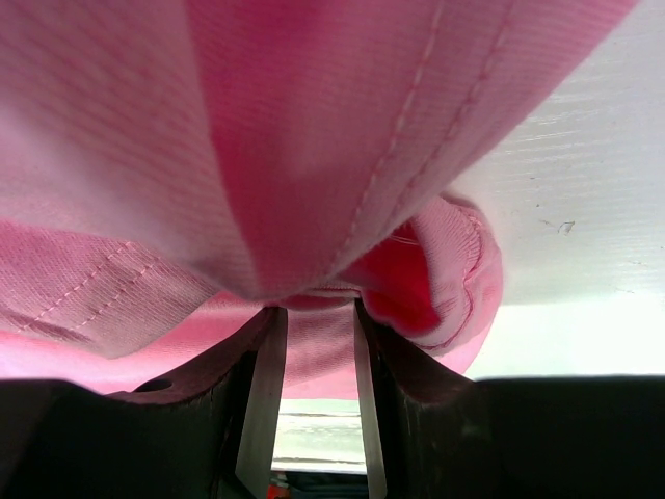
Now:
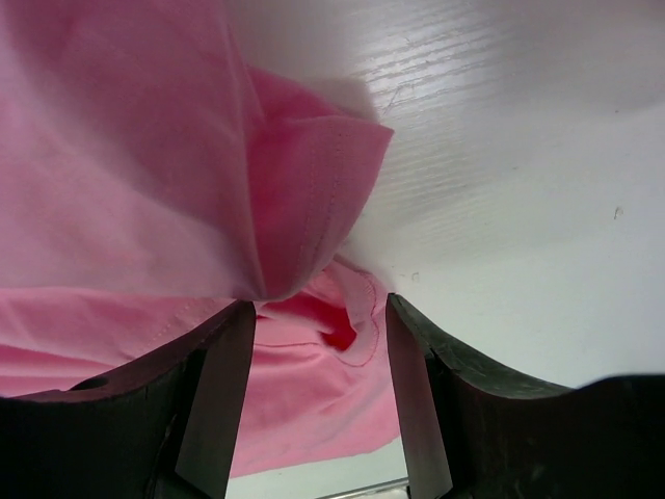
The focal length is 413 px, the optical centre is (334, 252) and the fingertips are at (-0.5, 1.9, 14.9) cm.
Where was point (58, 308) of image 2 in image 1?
out of view
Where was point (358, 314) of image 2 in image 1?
[449, 285]
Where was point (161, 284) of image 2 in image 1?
[77, 218]
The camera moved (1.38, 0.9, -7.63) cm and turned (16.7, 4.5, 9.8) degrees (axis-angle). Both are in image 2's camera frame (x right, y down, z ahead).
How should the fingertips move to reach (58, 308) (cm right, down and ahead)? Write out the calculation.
Same point in image 1: out of view, so can't triangulate
Estimated depth: about 14.4 cm
Right of the camera: about -9.8 cm
Down from the camera: about 2.0 cm
From the fingertips = (right, down, depth) - fingertips = (-9.8, 2.0, 14.4) - (-0.5, 1.9, 14.9) = (-9.3, 0.1, -0.5) cm
Would the fingertips close on that exact spot? no
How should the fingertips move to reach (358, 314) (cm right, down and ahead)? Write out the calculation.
Same point in image 1: (449, 285)
Lens distortion: small
With the camera's turn undone = (449, 285) rotated by (-16.7, -4.5, -9.8) degrees = (435, 391)
Parallax in x = 435 - 358 = 77 px
Pixels from centre = 435 - 334 = 101 px
Depth = (focal length * move right - pixels from centre * move ahead) / parallax = (413 * 1.38 - 101 * (-7.63)) / 77 = (569.94 - (-770.63)) / 77 = 1340.57 / 77 = 17.4 cm
Right of the camera = (x - centre x) * depth / focal length = (358 - 334) * 17.4 / 413 = 1.0 cm
Down from the camera = (y - centre y) * depth / focal length = (314 - 252) * 17.4 / 413 = 2.6 cm
From the fingertips = (right, down, depth) - fingertips = (1.0, 2.6, 17.4) - (-0.5, 1.9, 14.9) = (1.5, 0.7, 2.5) cm
Would the fingertips close on that exact spot? no
